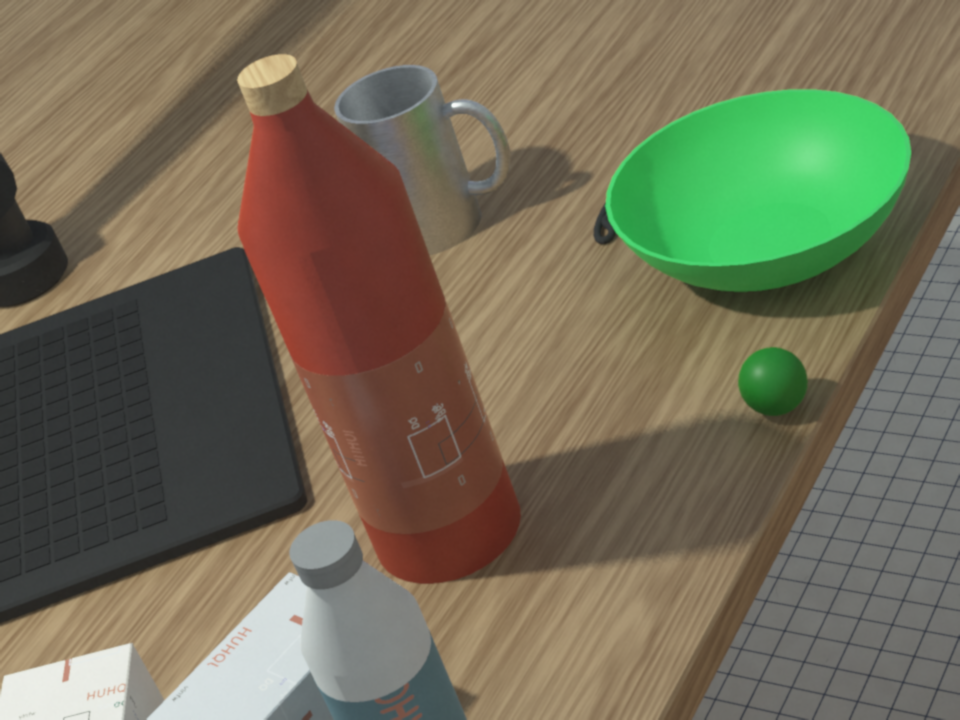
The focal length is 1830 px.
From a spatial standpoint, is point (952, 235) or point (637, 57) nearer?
point (637, 57)

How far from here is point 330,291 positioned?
0.911m

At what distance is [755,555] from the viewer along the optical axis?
0.990 metres

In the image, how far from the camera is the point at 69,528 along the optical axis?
1.146m

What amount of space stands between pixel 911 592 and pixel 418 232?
1.128 metres

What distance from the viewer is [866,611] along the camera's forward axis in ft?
6.259

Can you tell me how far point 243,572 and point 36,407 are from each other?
259 millimetres

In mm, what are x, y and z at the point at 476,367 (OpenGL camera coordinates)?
(-2, -5, -1182)

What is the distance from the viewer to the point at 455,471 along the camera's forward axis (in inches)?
39.10

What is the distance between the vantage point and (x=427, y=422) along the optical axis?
0.969 metres

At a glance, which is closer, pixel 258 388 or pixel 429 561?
pixel 429 561

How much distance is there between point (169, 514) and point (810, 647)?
0.950m

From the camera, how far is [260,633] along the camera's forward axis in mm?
937

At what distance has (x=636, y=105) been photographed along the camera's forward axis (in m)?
1.384

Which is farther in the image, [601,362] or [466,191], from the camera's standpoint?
[466,191]

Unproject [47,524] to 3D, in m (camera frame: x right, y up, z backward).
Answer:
(-0.273, -0.104, -1.155)

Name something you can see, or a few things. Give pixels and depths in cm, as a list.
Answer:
- bottle [371, 335]: 92.9 cm
- mug [424, 147]: 125.3 cm

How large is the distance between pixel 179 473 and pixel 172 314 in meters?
0.185
